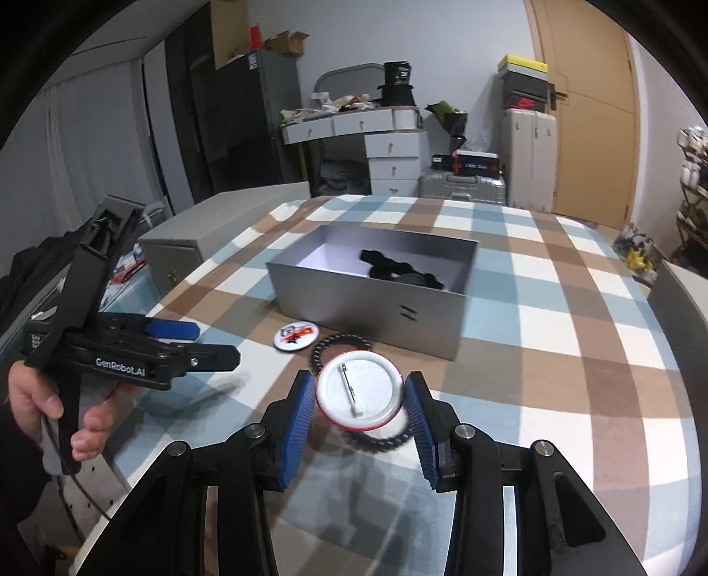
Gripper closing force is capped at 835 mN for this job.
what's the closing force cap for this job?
The closing force cap is 835 mN.
What's the straight distance from the round pin badge @ (x=359, y=397) over to the open grey box @ (x=367, y=319)?
Roughly 4.4 in.
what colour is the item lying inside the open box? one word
Black
Determine the additional camera distance of the round pin badge @ (x=359, y=397) over point (x=448, y=406).
Close to 1.0 in.
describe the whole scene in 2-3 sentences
A table with a brown, blue and white checked cloth holds an open grey box with something black inside, a round badge and dark beaded rings. One gripper in front holds another badge, and a hand on the left holds a second gripper. Behind the table are a white desk with drawers, suitcases, a dark cabinet and a wooden door.
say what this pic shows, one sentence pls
A gripper holds a round pin badge back-side out over a checked tablecloth, with an open grey box behind it and a second hand-held gripper on the left.
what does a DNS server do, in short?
It translates domain names into IP addresses so computers can find each other.
